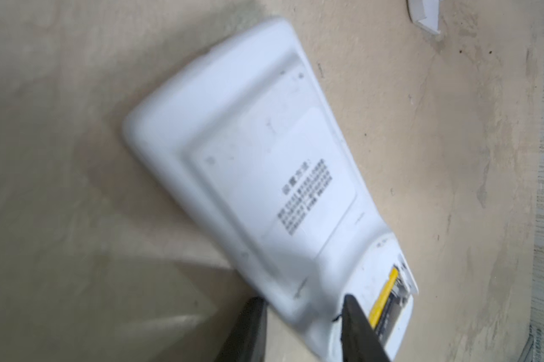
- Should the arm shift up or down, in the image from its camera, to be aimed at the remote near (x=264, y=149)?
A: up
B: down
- A
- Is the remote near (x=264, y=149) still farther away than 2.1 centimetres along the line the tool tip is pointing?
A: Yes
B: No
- B
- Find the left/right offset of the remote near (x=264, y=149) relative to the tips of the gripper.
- 1.0 centimetres to the left
